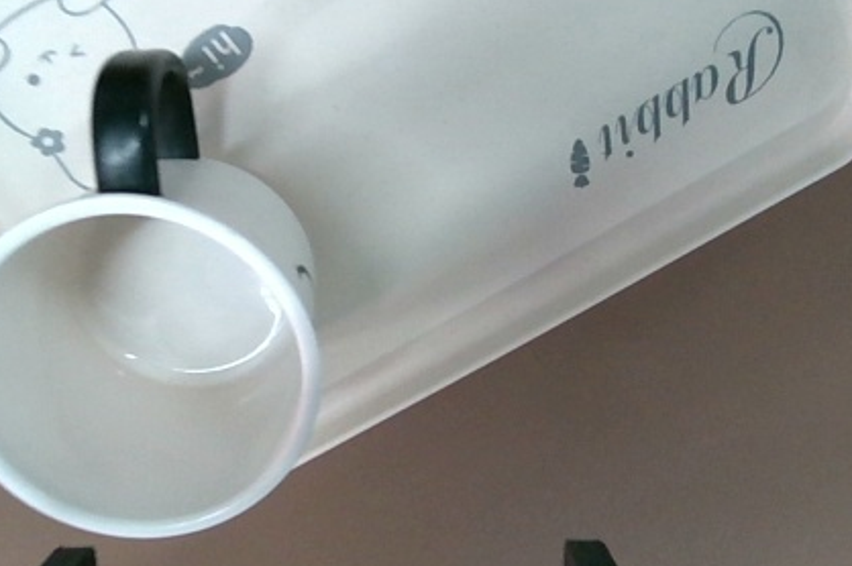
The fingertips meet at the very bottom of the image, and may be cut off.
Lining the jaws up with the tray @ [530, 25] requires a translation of 6 centimeters to the right and 13 centimeters up.
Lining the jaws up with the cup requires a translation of 8 centimeters to the left and 2 centimeters up.
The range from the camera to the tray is 26 centimeters.
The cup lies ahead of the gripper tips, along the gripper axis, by 13 centimeters.
